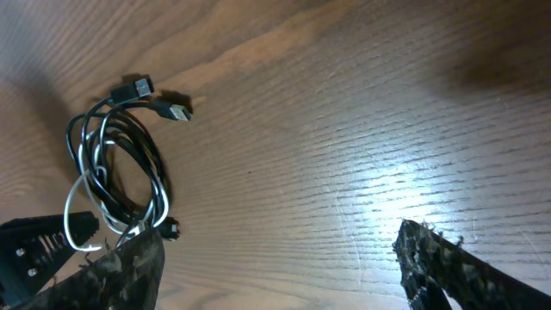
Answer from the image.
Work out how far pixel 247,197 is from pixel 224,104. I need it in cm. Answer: ~7.3 centimeters
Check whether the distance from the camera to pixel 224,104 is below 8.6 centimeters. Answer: no
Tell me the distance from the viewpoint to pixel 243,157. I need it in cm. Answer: ~20.4 centimeters
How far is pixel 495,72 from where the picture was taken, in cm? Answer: ~11.5 centimeters
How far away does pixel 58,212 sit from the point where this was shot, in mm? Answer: ~451 millimeters
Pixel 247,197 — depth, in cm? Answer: ~21.7 centimeters
